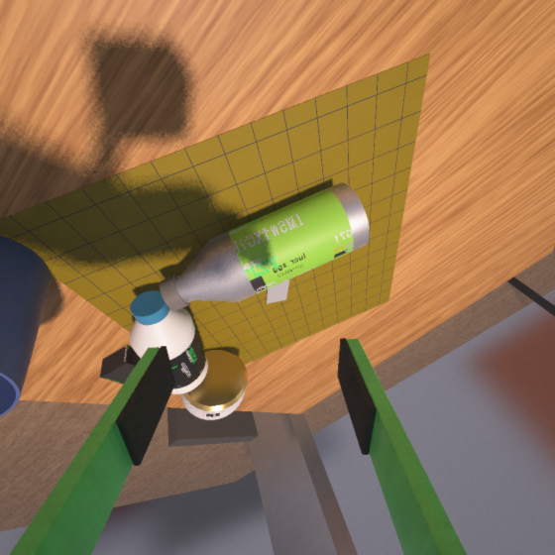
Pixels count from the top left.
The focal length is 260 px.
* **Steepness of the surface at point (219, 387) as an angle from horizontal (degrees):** 90 degrees
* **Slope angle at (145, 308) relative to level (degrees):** 90 degrees
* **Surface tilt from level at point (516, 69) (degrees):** 0 degrees
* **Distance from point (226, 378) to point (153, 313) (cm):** 15.5 cm
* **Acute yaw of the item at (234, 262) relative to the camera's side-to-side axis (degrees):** 15 degrees
